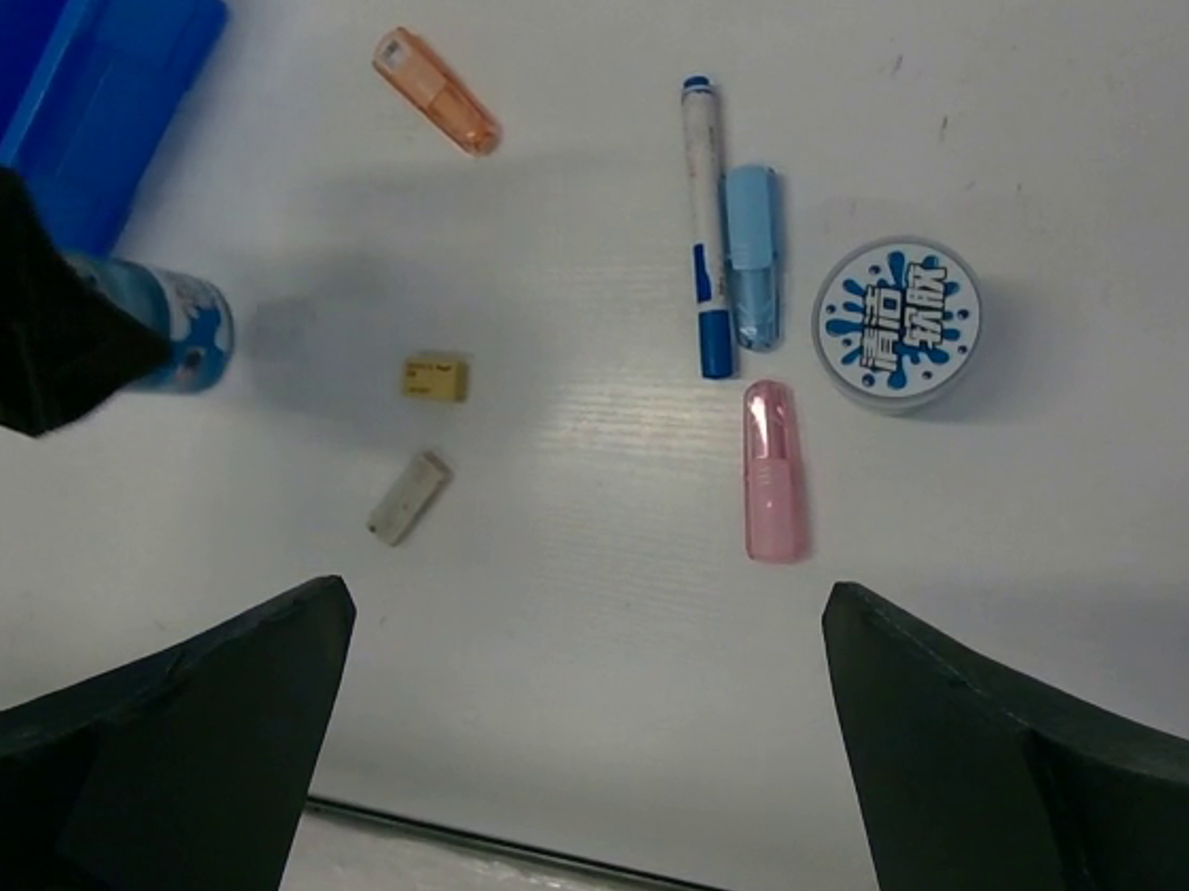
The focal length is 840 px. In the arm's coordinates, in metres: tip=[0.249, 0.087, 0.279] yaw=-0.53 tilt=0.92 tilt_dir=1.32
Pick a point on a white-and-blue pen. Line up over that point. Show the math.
White-and-blue pen: at (697, 94)
Going straight down, the gripper lands at: (789, 533)
Gap right in the image ≈ -0.042 m
Gap up in the image ≈ 0.208 m
Image right, in the arm's axes = (cos(yaw), sin(yaw)) = (cos(-0.53), sin(-0.53)) = (0.863, -0.506)
Image up, in the arm's axes = (-sin(yaw), cos(yaw)) = (0.506, 0.863)
Move = gap right · image right + gap up · image up = -0.042 · (0.863, -0.506) + 0.208 · (0.506, 0.863) = (0.069, 0.201) m
Goal = tip + move = (0.249, 0.087) + (0.069, 0.201) = (0.318, 0.288) m
Length of the move = √(0.069² + 0.201²) = 0.213 m
Lined up to begin with (within 0.02 m)? 0.213 ≥ 0.02, so no
